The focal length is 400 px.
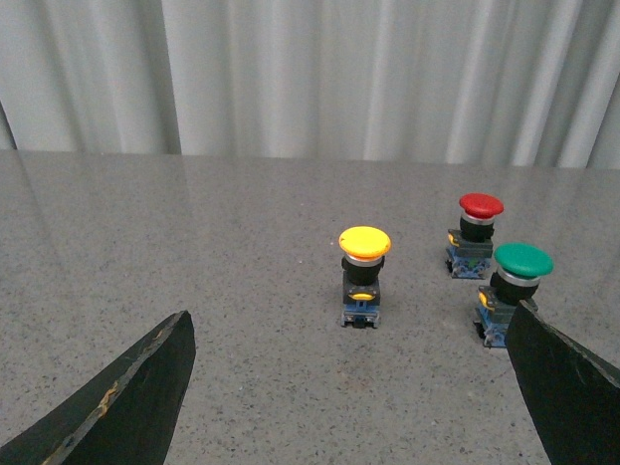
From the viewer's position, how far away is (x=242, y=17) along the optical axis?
60.3 centimetres

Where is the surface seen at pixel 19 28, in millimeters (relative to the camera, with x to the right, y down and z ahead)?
(-443, -311, 603)

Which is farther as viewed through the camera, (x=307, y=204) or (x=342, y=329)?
(x=307, y=204)

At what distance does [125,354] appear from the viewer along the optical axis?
79 mm

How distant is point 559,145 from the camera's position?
68.0cm

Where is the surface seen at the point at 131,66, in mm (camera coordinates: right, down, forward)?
(-283, -264, 627)

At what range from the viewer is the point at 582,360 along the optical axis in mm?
78

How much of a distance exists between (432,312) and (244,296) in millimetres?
164

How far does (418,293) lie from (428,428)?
139mm

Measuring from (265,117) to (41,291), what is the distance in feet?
1.414

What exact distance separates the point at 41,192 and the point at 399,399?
551 mm

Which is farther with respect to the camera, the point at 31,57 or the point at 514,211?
the point at 31,57

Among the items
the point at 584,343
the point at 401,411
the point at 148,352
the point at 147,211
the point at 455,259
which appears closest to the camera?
the point at 148,352

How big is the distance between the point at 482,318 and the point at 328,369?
0.126 m

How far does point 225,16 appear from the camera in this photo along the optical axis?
0.605 meters

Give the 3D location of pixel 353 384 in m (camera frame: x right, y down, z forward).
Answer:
(0.030, 0.104, 0.269)

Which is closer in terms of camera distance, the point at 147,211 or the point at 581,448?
the point at 581,448

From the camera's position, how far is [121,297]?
1.147ft

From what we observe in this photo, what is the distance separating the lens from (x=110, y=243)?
433 millimetres

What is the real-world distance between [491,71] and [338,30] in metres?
0.243

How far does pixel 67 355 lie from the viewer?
0.943ft

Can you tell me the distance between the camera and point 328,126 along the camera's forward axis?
67.7cm

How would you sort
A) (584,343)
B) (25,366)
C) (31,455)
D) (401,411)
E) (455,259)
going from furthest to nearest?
1. (455,259)
2. (584,343)
3. (25,366)
4. (401,411)
5. (31,455)
